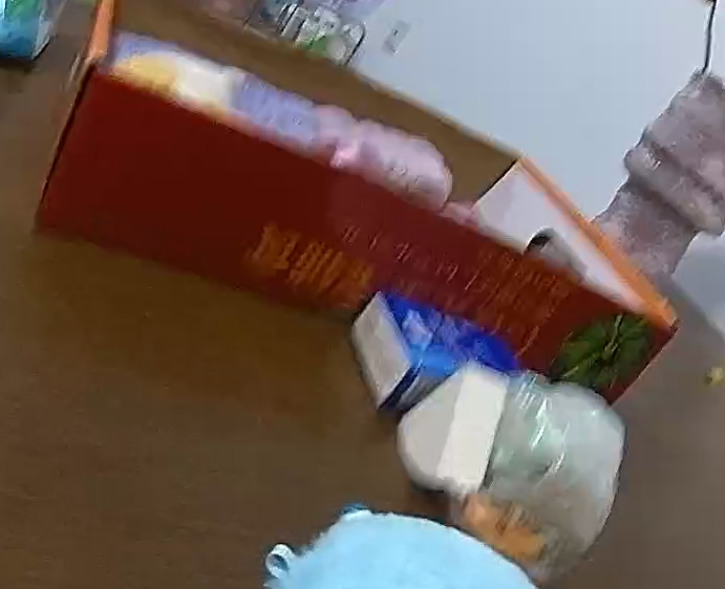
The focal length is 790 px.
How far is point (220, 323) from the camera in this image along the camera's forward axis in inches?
11.96

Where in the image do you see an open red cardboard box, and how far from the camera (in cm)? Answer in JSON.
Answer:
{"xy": [210, 200], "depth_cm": 30.4}

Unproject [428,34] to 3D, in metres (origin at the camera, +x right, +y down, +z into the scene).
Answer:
(0.162, -0.668, 1.916)

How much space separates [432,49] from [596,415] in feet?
5.600

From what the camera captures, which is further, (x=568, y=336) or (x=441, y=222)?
(x=568, y=336)

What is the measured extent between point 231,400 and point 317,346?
69 millimetres

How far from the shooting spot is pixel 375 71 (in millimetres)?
2083

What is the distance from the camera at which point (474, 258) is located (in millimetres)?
349

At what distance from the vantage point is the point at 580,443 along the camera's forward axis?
0.890ft

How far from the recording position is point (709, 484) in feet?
1.501

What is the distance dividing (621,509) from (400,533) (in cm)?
23.6

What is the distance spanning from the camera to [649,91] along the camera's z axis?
1.216 m

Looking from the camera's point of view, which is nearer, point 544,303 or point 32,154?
point 32,154

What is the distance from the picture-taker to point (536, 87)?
1473mm

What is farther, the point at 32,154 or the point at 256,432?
the point at 32,154

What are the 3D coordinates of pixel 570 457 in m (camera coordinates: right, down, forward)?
(0.074, 0.056, 0.266)

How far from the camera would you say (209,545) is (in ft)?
0.667

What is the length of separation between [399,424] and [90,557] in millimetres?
156

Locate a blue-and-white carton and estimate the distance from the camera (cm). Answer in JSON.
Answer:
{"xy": [430, 352], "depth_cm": 31.6}
